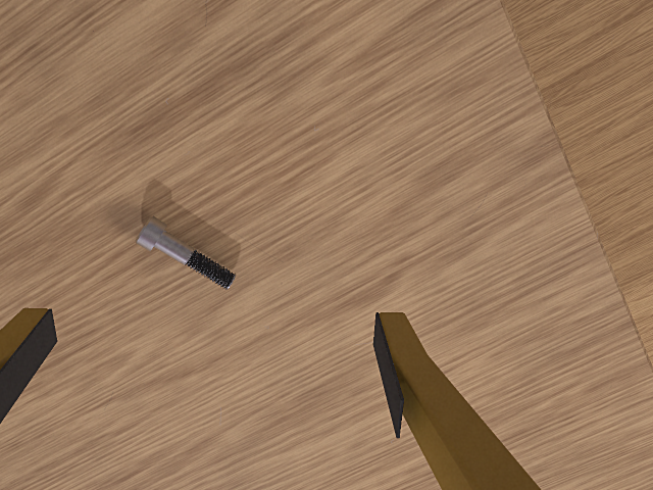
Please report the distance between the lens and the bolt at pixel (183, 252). Approx. 26.3 centimeters
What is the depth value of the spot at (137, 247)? Approx. 27.3 centimeters
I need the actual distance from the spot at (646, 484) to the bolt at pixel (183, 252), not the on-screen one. Approx. 31.3 centimeters
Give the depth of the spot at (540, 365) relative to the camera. Approx. 31.3 centimeters
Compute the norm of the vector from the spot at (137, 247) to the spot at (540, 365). Approx. 22.6 centimeters
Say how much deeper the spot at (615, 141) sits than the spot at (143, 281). Approx. 67.8 centimeters
